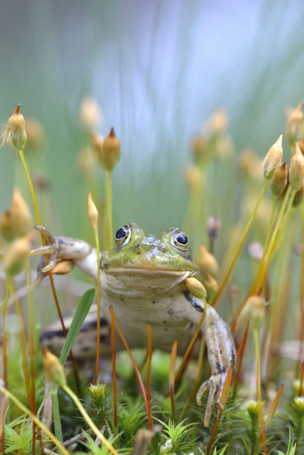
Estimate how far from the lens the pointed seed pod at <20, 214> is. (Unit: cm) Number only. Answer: 10.2
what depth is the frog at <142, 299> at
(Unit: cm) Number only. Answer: 12.8
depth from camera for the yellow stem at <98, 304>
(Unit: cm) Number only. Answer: 11.7
